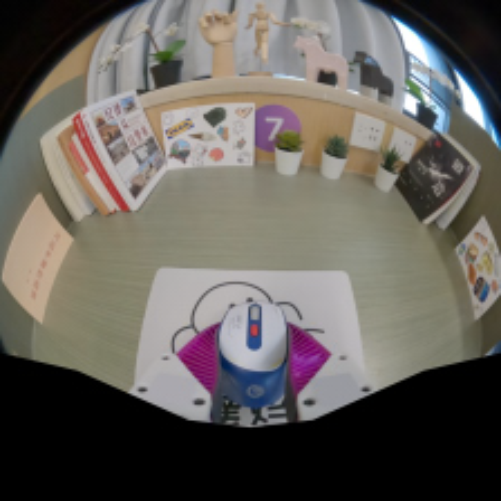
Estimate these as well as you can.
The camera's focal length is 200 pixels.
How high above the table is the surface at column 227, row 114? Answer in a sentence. The surface at column 227, row 114 is 4.9 inches above the table.
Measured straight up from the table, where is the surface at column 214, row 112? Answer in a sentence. Measured up from the table, the surface at column 214, row 112 is at 5.1 inches.
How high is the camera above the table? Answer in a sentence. The lens's height over the table is 8.4 inches.
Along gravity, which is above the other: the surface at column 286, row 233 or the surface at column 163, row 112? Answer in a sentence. The one that's higher is the surface at column 163, row 112.
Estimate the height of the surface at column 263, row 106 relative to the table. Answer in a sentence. Relative to the table, the height of the surface at column 263, row 106 is 5.6 inches.
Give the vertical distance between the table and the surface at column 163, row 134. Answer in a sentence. The surface at column 163, row 134 is 3.8 inches above the table.
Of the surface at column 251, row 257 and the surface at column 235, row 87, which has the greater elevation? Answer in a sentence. Of the surface at column 251, row 257 and the surface at column 235, row 87, the surface at column 235, row 87 is higher.
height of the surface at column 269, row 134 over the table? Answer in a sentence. Measured up from the table, the surface at column 269, row 134 is at 3.0 inches.
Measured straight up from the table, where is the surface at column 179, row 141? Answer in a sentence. Relative to the table, the height of the surface at column 179, row 141 is 2.7 inches.
